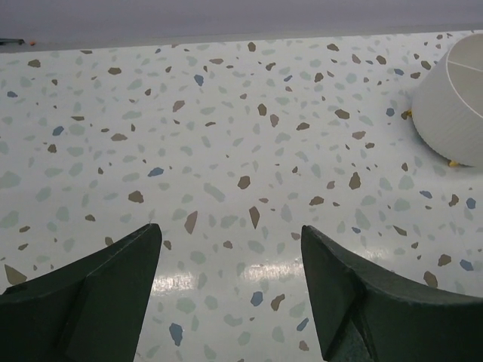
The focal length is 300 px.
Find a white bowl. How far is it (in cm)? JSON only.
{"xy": [453, 105], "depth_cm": 32.2}
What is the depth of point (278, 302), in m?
0.31
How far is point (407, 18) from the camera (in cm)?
50.5
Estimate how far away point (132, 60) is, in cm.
43.3
